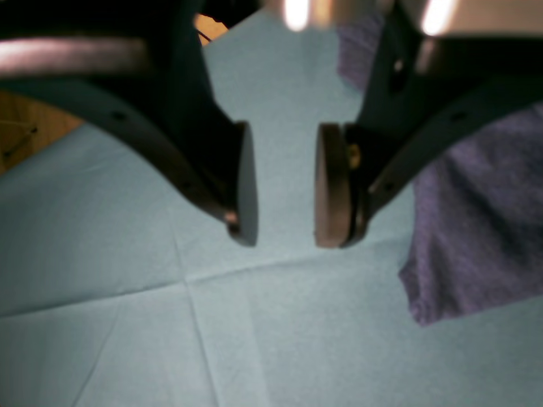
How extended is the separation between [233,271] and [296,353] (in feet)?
0.261

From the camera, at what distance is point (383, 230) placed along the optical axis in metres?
0.190

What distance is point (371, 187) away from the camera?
74 millimetres

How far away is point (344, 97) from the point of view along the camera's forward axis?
193mm

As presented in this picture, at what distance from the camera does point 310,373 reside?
22.7 centimetres

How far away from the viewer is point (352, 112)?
0.629 feet

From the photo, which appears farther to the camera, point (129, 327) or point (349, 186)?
point (129, 327)

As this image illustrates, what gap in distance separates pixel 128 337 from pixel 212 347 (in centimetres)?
11.1

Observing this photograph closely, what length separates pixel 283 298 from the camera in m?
0.231

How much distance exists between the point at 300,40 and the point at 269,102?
0.044 meters

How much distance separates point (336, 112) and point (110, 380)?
0.368 meters

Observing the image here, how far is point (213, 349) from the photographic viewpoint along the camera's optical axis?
0.889 ft

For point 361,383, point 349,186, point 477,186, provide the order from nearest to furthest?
1. point 349,186
2. point 477,186
3. point 361,383

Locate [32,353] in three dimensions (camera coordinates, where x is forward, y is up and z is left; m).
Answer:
(0.427, -0.202, 0.320)

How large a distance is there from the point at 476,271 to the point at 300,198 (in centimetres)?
11.3

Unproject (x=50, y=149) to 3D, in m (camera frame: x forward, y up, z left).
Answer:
(0.359, 0.060, 0.247)

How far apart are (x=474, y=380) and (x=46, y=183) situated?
0.443 m

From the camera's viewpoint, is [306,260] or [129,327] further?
[129,327]

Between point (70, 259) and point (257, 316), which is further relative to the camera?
point (70, 259)

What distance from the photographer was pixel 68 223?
35.4cm

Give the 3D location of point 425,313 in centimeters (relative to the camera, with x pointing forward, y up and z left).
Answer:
(15.2, -5.6, -7.9)

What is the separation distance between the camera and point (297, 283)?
223mm

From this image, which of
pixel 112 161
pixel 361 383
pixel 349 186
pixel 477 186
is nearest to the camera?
pixel 349 186
